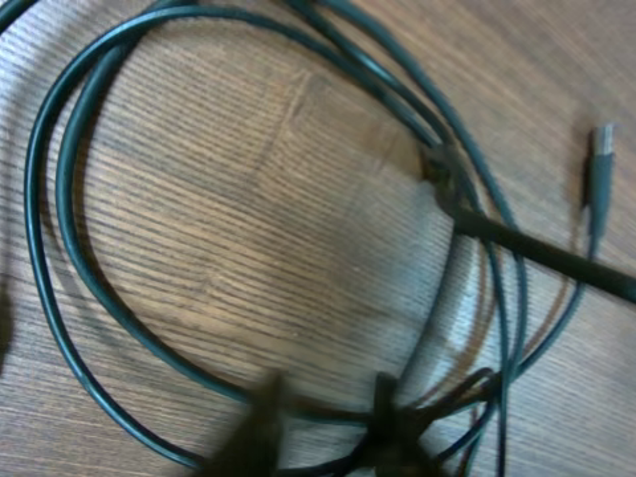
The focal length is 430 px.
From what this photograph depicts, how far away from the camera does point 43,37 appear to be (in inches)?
4.55

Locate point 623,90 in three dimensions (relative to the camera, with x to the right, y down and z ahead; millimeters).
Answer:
(137, -66, 186)

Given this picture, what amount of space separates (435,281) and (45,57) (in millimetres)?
149

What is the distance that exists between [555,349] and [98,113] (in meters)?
0.217

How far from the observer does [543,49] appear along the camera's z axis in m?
0.168

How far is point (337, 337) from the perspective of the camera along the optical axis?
0.164m

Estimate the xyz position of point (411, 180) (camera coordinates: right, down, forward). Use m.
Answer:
(0.035, -0.022, 0.161)

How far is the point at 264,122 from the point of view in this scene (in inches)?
5.47

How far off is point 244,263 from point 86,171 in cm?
5.4

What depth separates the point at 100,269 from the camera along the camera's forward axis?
0.132 m

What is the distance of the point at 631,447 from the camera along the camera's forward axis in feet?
0.806

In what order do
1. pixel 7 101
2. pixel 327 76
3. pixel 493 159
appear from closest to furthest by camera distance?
pixel 7 101 < pixel 327 76 < pixel 493 159

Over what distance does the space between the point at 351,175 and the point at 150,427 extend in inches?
4.37

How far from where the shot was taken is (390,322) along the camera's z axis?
0.170 m

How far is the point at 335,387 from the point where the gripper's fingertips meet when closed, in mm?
78

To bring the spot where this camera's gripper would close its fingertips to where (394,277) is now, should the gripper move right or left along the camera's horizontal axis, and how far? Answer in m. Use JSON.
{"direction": "right", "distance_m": 0.028}

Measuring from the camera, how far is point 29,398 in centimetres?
13.3

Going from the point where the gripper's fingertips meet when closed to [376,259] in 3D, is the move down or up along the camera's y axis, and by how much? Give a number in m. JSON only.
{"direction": "up", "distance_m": 0.026}

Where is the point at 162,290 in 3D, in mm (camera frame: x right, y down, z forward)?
(-50, 17, 139)

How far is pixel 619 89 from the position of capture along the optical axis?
18.5 centimetres

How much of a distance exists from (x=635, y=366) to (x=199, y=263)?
241mm

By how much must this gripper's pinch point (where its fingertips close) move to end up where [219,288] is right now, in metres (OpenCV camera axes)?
(-0.035, -0.017, 0.050)

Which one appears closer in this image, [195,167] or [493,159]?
[195,167]

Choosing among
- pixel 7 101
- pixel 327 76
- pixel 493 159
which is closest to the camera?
pixel 7 101

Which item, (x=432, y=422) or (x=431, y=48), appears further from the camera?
(x=432, y=422)

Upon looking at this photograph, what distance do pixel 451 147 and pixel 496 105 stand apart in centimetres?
2.6

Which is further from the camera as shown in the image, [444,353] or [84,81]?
[444,353]
